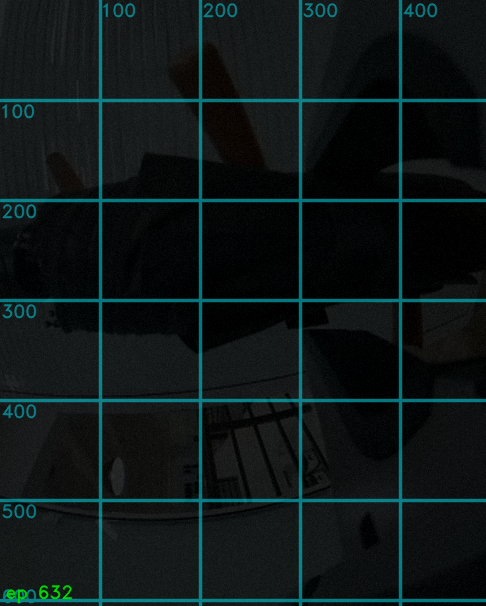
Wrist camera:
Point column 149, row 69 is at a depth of 22.9 cm.
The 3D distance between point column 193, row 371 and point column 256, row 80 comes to 55.2 cm.
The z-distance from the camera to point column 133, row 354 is 42.3 cm.
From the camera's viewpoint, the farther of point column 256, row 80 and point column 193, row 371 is point column 193, row 371.
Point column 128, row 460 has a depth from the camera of 399.2 cm.
